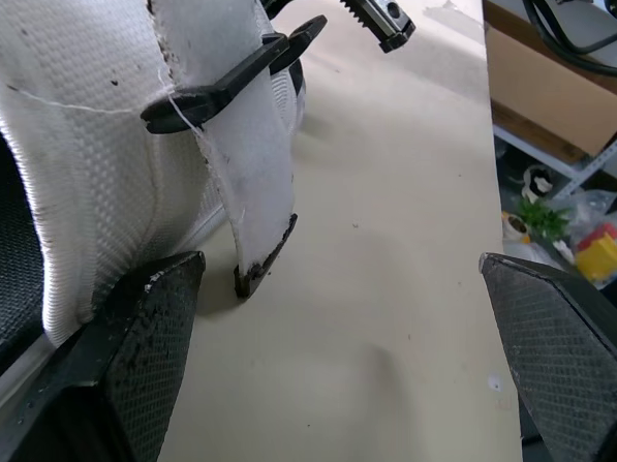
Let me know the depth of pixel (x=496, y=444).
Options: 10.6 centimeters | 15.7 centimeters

10.6 centimeters

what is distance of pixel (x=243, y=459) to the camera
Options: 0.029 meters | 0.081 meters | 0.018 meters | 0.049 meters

0.081 meters

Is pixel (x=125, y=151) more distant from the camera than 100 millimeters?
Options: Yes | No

No

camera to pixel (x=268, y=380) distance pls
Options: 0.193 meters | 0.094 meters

0.094 meters

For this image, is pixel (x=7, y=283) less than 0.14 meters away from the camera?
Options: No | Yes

Yes

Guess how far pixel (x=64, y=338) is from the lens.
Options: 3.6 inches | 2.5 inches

2.5 inches

